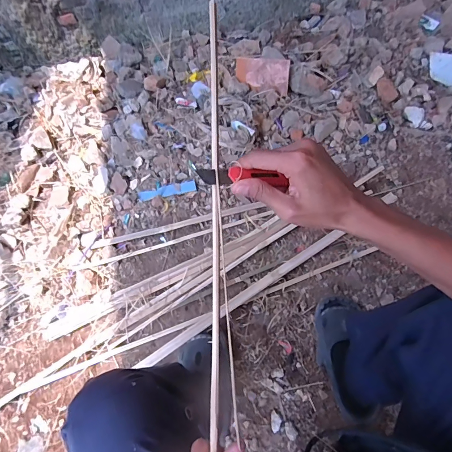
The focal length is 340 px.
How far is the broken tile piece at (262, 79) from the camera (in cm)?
124.2
